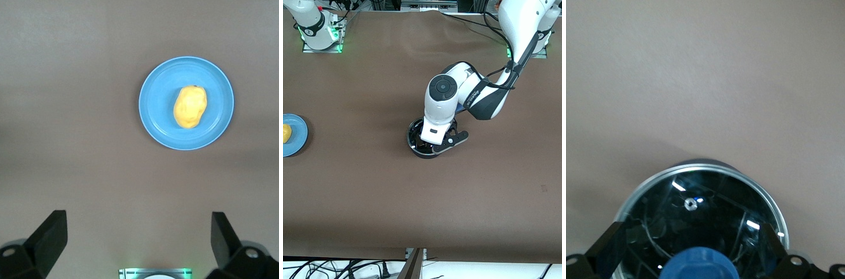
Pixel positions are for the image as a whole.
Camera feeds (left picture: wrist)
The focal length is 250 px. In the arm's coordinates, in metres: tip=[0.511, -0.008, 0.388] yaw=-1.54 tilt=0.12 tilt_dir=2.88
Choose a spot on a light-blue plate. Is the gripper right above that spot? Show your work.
Light-blue plate: at (156, 107)
Where the gripper would land: (157, 114)
Gap right in the image ≈ -0.002 m
Gap up in the image ≈ 0.016 m
Image right, in the arm's axes = (cos(yaw), sin(yaw)) = (cos(-1.54), sin(-1.54)) = (0.031, -1.000)
Image up, in the arm's axes = (-sin(yaw), cos(yaw)) = (1.000, 0.031)
Move = gap right × image right + gap up × image up = -0.002 × (0.031, -1.000) + 0.016 × (1.000, 0.031) = (0.016, 0.002) m
Target = tip + move = (0.511, -0.008) + (0.016, 0.002) = (0.527, -0.006) m
Distance to move = √(0.016² + 0.002²) = 0.016 m
Lined up (within 0.02 m)? 0.016 < 0.02, so yes
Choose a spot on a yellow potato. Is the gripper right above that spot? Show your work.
Yellow potato: at (190, 107)
Where the gripper would land: (157, 114)
Gap right in the image ≈ 0.066 m
Gap up in the image ≈ 0.022 m
Image right, in the arm's axes = (cos(yaw), sin(yaw)) = (cos(-1.54), sin(-1.54)) = (0.031, -1.000)
Image up, in the arm's axes = (-sin(yaw), cos(yaw)) = (1.000, 0.031)
Move = gap right × image right + gap up × image up = 0.066 × (0.031, -1.000) + 0.022 × (1.000, 0.031) = (0.024, -0.065) m
Target = tip + move = (0.511, -0.008) + (0.024, -0.065) = (0.535, -0.073) m
Distance to move = √(0.024² + (-0.065)²) = 0.069 m
Lined up (within 0.02 m)? 0.069 ≥ 0.02, so no
